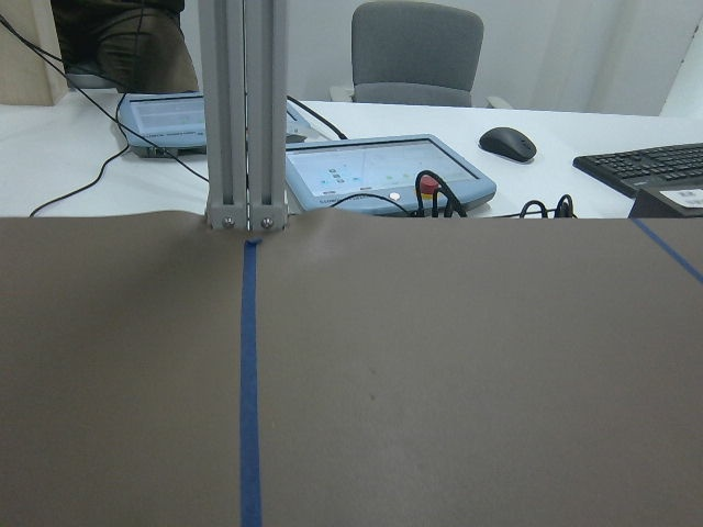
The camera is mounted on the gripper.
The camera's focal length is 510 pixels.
The mouse is roughly 5.2 cm across.
Along its longest axis, the mouse measures 9.3 cm.
The camera is separated from the keyboard by 86.7 cm.
